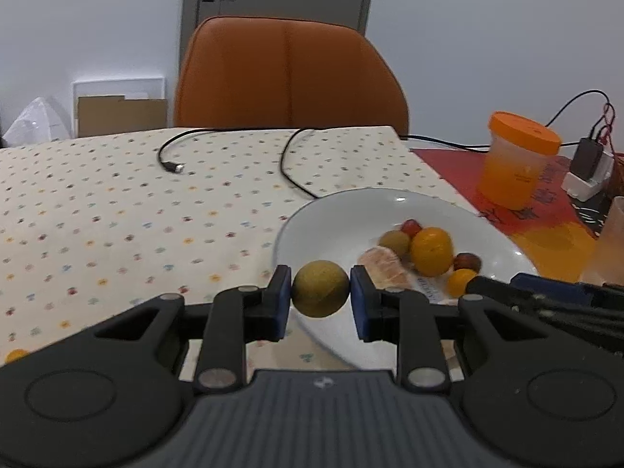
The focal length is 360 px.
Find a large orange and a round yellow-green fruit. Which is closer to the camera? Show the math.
Large orange: pixel (431, 250), depth ≈ 26.5 cm
Round yellow-green fruit: pixel (322, 285), depth ≈ 13.5 cm
Depths: 13.5 < 26.5
Answer: round yellow-green fruit
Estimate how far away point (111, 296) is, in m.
0.213
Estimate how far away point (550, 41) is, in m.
0.741
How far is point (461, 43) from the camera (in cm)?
107.1
